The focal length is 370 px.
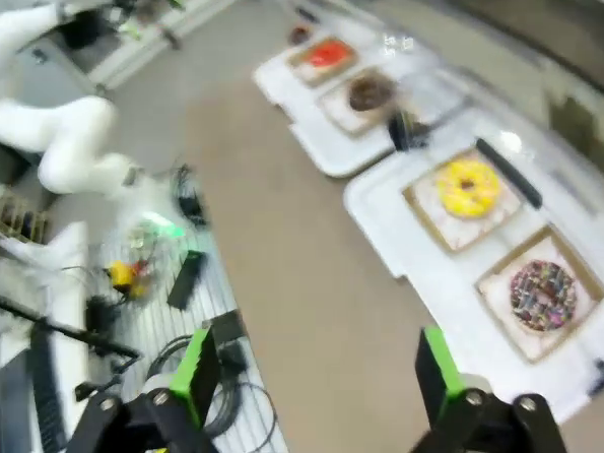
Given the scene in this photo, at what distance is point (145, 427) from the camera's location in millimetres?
94

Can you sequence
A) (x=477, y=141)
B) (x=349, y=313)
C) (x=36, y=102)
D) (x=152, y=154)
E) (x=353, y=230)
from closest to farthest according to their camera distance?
(x=477, y=141), (x=349, y=313), (x=353, y=230), (x=152, y=154), (x=36, y=102)

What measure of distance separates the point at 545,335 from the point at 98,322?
996mm

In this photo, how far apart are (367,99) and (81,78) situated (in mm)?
3902

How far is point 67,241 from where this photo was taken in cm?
105.1

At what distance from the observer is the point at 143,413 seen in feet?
0.316

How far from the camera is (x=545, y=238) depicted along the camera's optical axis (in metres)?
0.422

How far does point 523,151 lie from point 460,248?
0.673 feet

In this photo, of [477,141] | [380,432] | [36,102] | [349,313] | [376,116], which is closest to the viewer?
[477,141]

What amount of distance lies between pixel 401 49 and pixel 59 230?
305.4 cm

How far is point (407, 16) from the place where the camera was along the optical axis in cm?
226.7

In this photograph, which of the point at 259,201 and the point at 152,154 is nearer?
the point at 259,201

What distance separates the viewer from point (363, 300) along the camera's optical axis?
0.516m

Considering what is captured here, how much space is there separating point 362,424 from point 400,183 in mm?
361

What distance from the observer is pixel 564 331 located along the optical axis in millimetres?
358

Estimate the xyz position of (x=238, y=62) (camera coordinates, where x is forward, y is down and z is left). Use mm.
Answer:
(2636, -1273, 493)

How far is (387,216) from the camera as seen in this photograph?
21.77 inches

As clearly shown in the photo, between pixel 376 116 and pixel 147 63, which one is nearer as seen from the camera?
pixel 376 116

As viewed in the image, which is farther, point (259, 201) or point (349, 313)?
point (259, 201)

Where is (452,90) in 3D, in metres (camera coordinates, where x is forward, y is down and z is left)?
(0.605, -0.249, -0.274)

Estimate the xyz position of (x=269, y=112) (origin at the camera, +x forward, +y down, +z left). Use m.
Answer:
(0.816, -0.262, 0.074)

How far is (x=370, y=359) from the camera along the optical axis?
47.0 centimetres

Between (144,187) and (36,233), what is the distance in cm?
257.7
